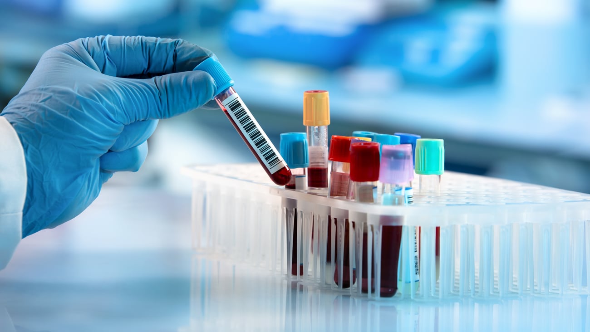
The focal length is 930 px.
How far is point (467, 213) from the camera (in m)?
0.505
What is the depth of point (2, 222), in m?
0.492
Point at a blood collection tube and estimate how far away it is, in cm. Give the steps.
Location: (365, 191)
Edge pixels: (363, 141), (366, 291)
Size in the image = sqrt((366 - 363)^2 + (291 - 141)^2) = 150 px
Real size ≈ 8.0 cm
Depth = focal length * real size / size in the image = 930 * 8.0 / 150 = 49.6 cm
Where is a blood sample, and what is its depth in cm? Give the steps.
Location: (393, 233)
Edge pixels: (395, 145), (403, 292)
Size in the image = sqrt((403 - 395)^2 + (292 - 145)^2) = 147 px
Real size ≈ 7.9 cm
Depth = focal length * real size / size in the image = 930 * 7.9 / 147 = 50.0 cm
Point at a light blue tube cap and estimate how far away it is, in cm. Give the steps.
Location: (216, 74)
Edge pixels: (204, 59), (227, 88)
Size in the image = sqrt((227 - 204)^2 + (88 - 59)^2) = 37 px
Real size ≈ 2.1 cm
Depth = focal length * real size / size in the image = 930 * 2.1 / 37 = 52.8 cm
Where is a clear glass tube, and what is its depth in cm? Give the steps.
Location: (253, 136)
Edge pixels: (222, 91), (287, 182)
Size in the image = sqrt((287 - 222)^2 + (182 - 91)^2) = 112 px
Real size ≈ 6.5 cm
Depth = focal length * real size / size in the image = 930 * 6.5 / 112 = 54.0 cm
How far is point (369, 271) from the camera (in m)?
0.507
